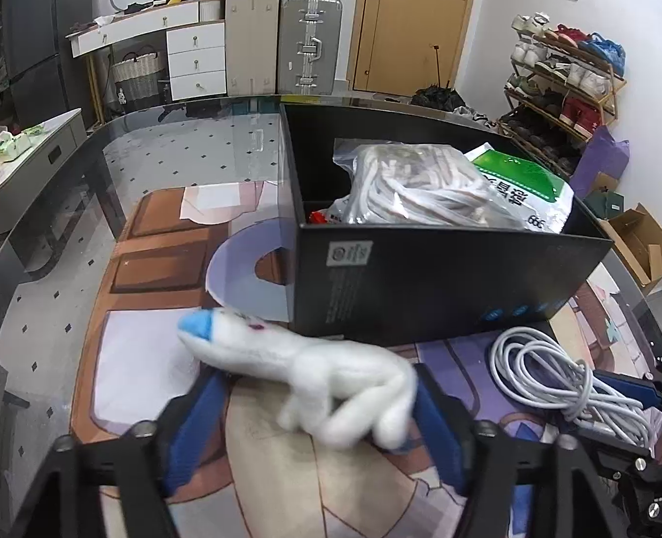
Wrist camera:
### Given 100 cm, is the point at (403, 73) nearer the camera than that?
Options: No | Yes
No

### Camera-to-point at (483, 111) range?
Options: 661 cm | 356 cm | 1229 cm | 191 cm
191 cm

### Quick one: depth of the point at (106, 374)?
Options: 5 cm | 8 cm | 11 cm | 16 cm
11 cm

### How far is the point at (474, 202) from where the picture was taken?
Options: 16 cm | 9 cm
9 cm

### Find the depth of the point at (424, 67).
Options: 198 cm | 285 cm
198 cm

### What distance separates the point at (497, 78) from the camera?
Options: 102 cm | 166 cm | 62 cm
166 cm

